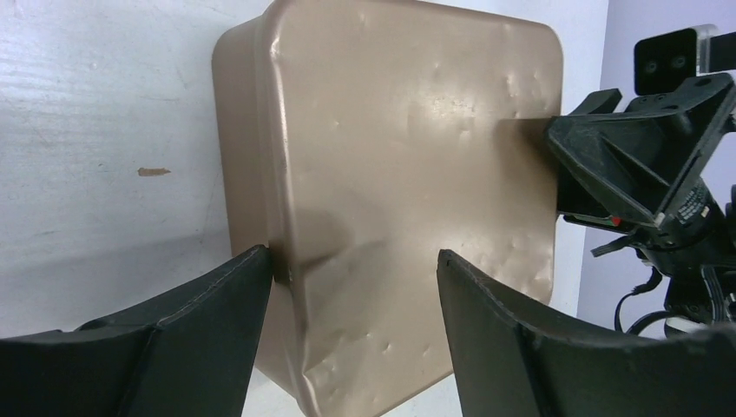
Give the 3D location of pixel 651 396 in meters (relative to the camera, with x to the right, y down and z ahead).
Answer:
(0.032, 0.021, 0.042)

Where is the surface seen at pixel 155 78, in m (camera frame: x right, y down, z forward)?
(-0.087, -0.056, 0.155)

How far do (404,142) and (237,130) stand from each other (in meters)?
0.070

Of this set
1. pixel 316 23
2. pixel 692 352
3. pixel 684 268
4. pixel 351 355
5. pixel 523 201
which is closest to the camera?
pixel 692 352

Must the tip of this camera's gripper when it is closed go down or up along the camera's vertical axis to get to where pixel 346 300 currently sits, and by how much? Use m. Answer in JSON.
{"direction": "down", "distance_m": 0.018}

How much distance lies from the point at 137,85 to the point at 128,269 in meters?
0.076

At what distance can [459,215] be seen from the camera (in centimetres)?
18.5

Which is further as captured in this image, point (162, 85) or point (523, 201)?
point (523, 201)

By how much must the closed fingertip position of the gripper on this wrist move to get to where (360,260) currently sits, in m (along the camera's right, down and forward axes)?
(0.003, 0.002, 0.004)

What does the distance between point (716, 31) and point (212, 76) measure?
0.314 metres

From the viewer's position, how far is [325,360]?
0.149 m

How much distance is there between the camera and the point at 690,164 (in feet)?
0.690

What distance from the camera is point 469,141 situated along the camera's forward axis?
18.1cm

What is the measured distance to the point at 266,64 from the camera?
0.123 m

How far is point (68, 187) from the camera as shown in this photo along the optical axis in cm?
13.8

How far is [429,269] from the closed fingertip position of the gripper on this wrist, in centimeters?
4.7

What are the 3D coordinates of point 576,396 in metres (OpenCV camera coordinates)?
(0.031, 0.027, 0.055)

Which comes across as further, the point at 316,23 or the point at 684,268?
the point at 684,268

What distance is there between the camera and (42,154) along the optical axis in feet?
0.433

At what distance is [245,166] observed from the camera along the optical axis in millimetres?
156

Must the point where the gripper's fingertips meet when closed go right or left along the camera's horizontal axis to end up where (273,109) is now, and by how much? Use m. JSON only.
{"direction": "left", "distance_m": 0.026}

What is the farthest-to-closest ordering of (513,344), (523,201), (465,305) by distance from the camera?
1. (523,201)
2. (465,305)
3. (513,344)

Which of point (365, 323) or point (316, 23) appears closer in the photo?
point (316, 23)

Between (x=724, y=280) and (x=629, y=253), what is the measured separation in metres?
0.454

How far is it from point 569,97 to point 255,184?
527 millimetres

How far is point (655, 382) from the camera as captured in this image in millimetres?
41
